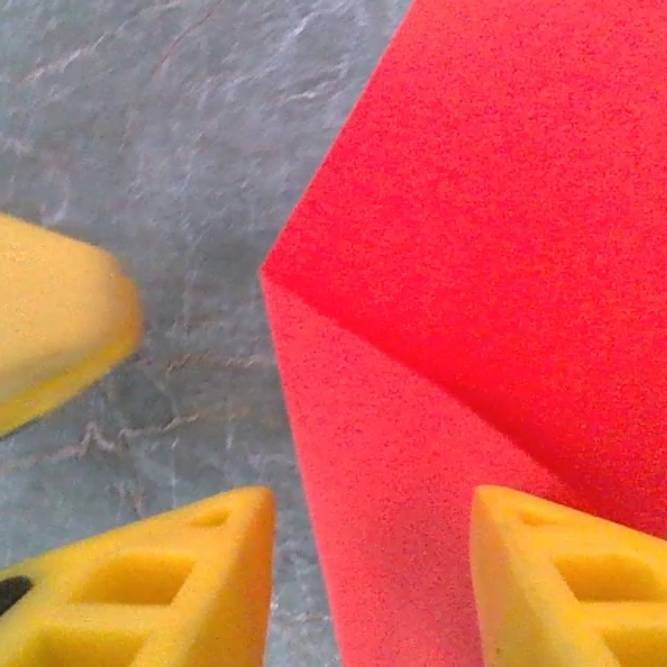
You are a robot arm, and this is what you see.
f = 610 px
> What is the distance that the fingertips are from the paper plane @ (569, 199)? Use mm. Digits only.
70
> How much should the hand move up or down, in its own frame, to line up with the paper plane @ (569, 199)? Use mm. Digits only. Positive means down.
-35
